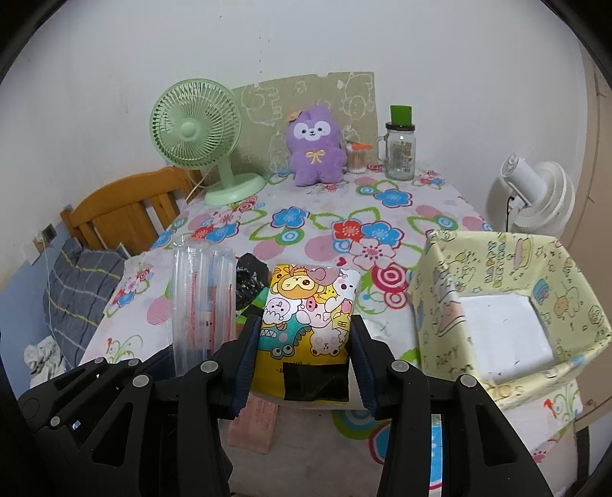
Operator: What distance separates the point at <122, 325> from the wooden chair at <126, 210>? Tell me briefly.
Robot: 27.7 inches or so.
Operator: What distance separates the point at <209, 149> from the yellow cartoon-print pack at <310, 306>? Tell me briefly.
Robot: 18.4 inches or so.
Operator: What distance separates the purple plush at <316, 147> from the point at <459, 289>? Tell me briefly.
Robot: 17.9 inches or so.
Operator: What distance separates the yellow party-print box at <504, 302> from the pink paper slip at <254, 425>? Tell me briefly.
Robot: 12.5 inches or so.
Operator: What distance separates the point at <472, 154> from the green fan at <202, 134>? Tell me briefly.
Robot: 31.3 inches or so.
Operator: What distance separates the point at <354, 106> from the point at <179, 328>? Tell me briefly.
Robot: 26.7 inches or so.
